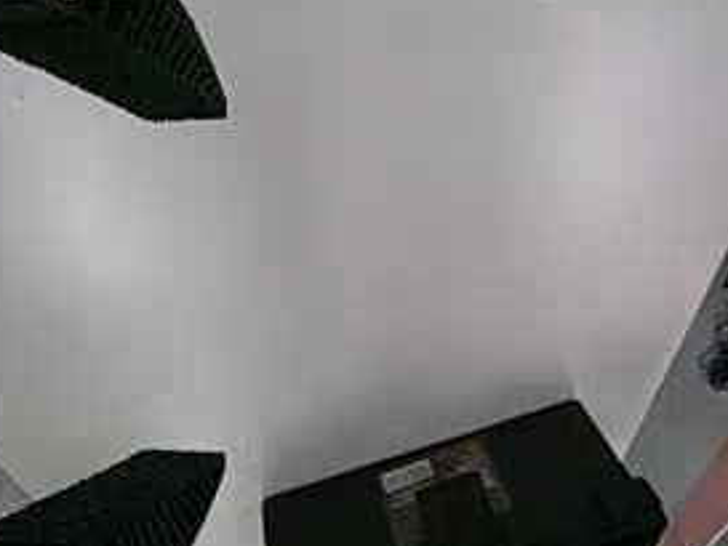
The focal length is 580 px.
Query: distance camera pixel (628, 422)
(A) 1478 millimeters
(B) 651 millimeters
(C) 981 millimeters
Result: (B) 651 millimeters
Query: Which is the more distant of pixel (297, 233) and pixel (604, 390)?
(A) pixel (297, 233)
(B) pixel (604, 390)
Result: (B) pixel (604, 390)
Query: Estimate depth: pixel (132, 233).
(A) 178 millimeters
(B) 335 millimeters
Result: (B) 335 millimeters
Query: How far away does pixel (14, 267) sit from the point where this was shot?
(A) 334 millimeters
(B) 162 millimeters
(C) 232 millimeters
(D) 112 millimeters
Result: (A) 334 millimeters
